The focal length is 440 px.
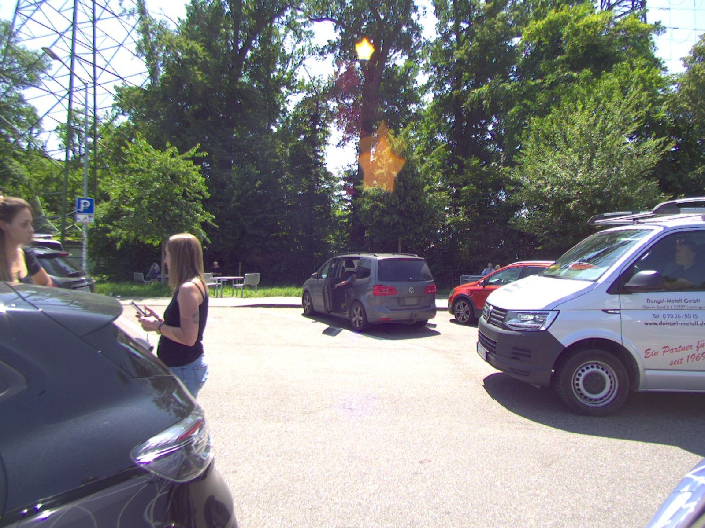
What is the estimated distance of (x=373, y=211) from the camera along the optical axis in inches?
722

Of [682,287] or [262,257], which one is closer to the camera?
[682,287]

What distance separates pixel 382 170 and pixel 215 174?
1289cm

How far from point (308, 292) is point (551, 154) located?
12.1 meters

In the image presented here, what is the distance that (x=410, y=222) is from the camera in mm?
18083

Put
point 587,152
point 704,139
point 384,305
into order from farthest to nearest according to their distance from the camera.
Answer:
point 704,139 → point 587,152 → point 384,305

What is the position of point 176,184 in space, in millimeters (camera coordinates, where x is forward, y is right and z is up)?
(18237, -7389, 3209)

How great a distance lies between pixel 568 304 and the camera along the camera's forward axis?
14.2 ft

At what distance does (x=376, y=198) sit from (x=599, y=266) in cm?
1439

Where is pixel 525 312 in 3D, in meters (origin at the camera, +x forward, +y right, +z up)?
(4.57, 1.79, -0.48)

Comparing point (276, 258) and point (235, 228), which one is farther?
point (276, 258)

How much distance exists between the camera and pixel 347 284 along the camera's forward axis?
10524mm

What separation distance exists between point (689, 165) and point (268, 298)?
66.1 feet

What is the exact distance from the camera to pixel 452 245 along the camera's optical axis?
24672 mm

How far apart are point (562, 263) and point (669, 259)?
3.87ft

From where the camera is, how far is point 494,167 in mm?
26751

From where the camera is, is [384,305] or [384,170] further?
[384,170]

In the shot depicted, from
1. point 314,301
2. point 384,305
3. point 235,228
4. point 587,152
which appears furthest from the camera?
point 235,228

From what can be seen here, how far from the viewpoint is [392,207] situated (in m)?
17.9

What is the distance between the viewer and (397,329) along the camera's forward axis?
933cm

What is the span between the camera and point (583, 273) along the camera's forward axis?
14.7ft

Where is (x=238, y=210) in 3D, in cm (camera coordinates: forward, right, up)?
(2676, -704, 318)

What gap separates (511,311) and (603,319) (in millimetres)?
866
